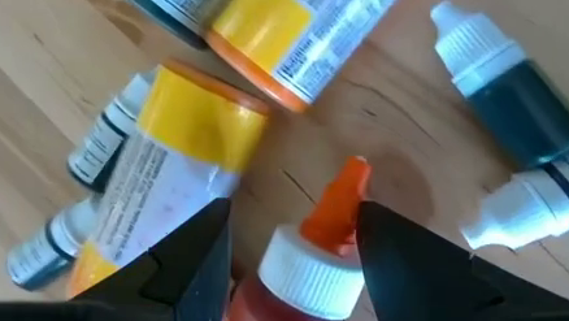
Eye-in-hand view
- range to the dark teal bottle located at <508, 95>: 10.9 centimeters
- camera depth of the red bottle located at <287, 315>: 10.1 centimeters
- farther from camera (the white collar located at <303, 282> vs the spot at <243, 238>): the spot at <243, 238>
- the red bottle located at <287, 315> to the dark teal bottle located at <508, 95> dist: 7.8 centimeters
